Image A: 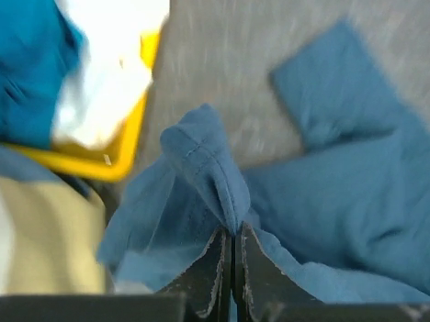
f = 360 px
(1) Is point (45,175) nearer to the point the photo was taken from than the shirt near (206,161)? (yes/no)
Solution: No
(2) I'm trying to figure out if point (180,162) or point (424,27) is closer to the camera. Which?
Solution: Point (180,162)
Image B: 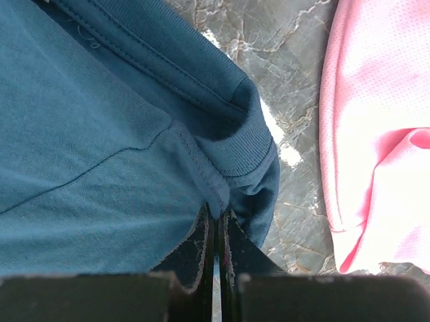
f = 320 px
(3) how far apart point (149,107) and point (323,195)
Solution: Approx. 10.3 centimeters
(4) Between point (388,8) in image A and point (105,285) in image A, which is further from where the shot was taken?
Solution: Point (388,8) in image A
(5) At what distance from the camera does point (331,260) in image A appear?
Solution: Approx. 35.2 centimeters
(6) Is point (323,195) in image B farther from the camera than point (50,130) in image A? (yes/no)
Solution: No
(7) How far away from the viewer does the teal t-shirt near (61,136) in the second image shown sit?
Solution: Approx. 14.2 centimeters
